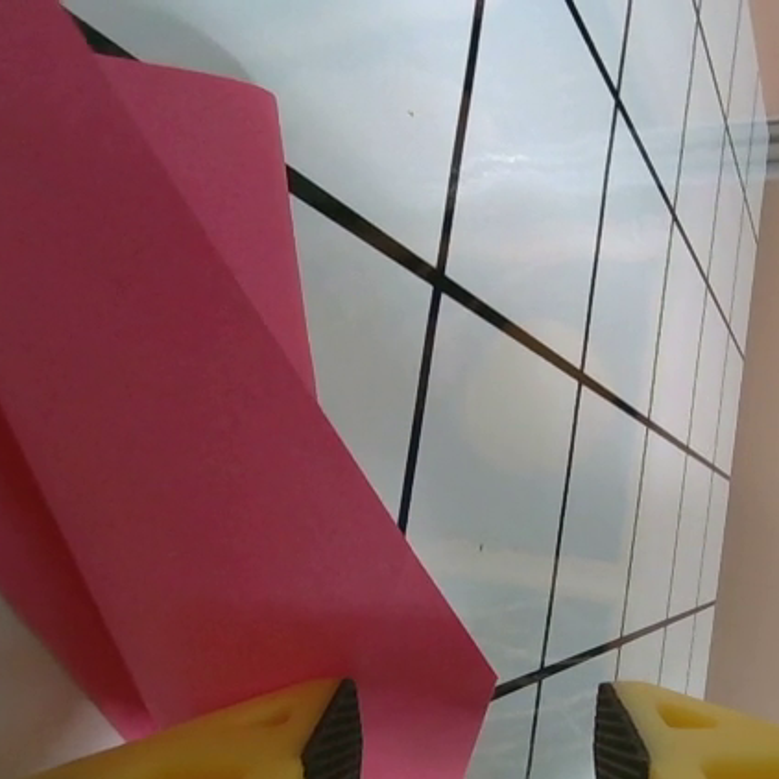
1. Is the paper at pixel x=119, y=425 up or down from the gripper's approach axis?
up
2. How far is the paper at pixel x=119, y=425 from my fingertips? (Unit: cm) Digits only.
5.7
